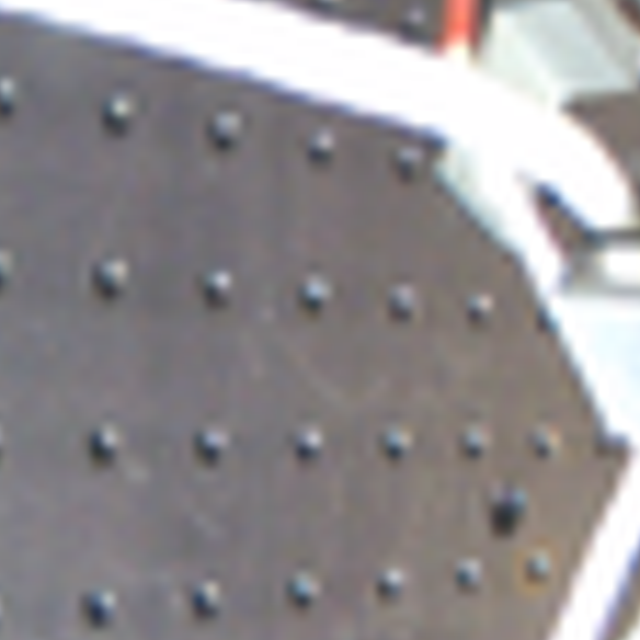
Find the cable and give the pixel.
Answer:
[154,28]

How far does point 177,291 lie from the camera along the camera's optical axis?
243mm

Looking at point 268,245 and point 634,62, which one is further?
point 634,62

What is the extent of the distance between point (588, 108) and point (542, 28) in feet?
0.12

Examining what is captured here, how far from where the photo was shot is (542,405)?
0.30m

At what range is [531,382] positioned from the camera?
0.30 meters

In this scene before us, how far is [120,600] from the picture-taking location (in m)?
0.24

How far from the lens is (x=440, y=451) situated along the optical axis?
28.5 cm

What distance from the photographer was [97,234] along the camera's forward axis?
0.23m

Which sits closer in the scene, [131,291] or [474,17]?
[131,291]

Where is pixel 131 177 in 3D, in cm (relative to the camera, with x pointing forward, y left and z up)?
(23.6, 3.8, 2.1)

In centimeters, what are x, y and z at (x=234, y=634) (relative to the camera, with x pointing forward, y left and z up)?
(25.3, 1.8, -5.0)

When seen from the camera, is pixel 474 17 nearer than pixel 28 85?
No

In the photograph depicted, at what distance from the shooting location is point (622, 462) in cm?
32.3

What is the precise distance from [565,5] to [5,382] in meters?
0.14

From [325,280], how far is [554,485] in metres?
0.08

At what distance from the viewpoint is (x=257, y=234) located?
25.4 cm
